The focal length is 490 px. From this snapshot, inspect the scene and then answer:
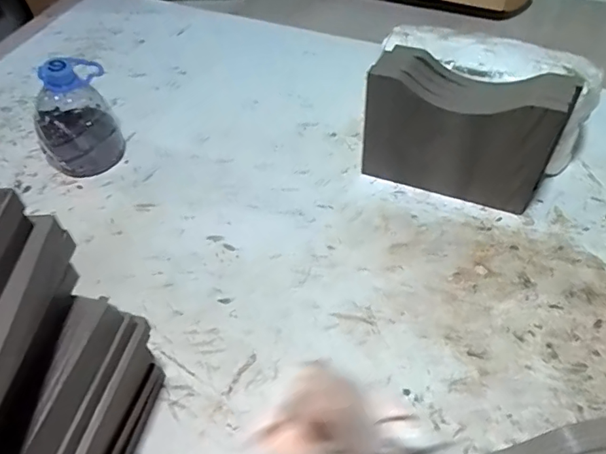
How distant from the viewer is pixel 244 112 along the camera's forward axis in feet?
2.31

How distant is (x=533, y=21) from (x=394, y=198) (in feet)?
1.69

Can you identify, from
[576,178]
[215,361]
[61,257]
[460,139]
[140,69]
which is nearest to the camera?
[61,257]

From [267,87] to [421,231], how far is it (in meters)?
0.35

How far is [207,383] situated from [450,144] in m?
0.35

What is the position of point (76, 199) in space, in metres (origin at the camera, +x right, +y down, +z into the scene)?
(-0.288, -0.035, 0.625)

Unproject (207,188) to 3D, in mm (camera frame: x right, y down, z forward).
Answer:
(-120, -49, 612)

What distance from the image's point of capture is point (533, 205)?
1.877ft

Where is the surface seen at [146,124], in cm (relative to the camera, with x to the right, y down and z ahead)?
(-22.8, -14.9, 71.4)

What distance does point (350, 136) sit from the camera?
2.210 feet

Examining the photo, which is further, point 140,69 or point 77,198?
point 140,69

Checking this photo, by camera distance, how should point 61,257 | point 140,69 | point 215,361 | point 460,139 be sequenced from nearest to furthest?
point 61,257, point 215,361, point 460,139, point 140,69

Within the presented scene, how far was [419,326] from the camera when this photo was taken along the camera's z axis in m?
0.48

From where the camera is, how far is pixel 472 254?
0.53 meters

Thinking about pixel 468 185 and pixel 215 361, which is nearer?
pixel 215 361

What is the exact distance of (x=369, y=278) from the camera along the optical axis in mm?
516

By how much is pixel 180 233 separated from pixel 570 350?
42.4 centimetres

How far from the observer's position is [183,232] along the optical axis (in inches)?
22.53

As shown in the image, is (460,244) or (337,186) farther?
(337,186)

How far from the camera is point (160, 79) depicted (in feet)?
2.54

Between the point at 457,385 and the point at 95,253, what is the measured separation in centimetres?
41.8

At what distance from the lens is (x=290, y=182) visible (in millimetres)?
616

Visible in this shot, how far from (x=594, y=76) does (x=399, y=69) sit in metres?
0.22
